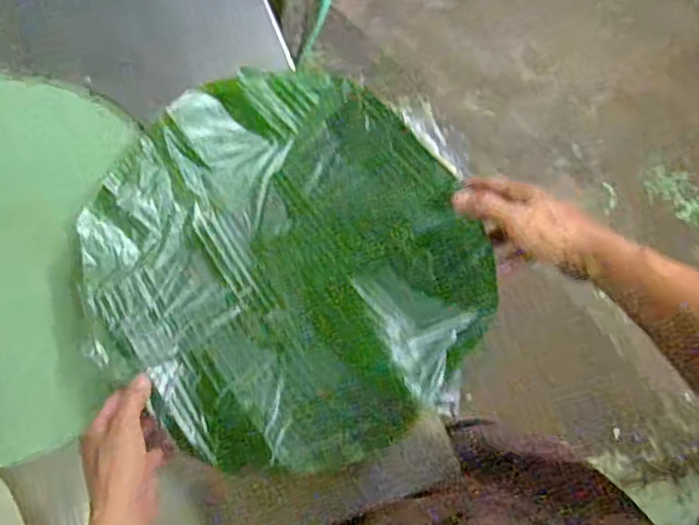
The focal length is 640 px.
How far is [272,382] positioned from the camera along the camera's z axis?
2.003 feet

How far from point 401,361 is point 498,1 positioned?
108.1 centimetres

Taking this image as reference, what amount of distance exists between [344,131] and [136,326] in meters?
0.283

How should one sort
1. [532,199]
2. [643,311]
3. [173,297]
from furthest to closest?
[173,297] → [532,199] → [643,311]

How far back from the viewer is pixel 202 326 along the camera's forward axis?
2.044 feet

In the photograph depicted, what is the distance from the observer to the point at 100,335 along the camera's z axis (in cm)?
60.1

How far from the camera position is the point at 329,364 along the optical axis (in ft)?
2.008

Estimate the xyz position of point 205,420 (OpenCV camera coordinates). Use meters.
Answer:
(-0.140, 0.151, 0.593)

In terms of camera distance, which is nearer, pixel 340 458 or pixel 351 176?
pixel 340 458

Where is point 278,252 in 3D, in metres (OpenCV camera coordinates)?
(-0.076, -0.009, 0.645)

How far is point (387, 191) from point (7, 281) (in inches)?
18.92

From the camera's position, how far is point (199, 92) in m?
0.637

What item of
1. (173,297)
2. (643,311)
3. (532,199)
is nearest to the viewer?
(643,311)

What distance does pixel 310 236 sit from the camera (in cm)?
64.3

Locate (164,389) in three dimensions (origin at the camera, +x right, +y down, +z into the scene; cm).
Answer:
(-17.8, 12.2, 59.1)

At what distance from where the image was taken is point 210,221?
64.6 centimetres

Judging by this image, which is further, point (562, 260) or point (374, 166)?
point (374, 166)

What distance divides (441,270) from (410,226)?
0.051 metres

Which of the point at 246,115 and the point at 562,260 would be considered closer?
the point at 562,260

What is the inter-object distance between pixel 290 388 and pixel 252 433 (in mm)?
55

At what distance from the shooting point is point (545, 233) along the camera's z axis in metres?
0.538

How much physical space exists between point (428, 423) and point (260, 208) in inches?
10.53

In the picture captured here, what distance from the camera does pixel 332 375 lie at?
1.996 ft
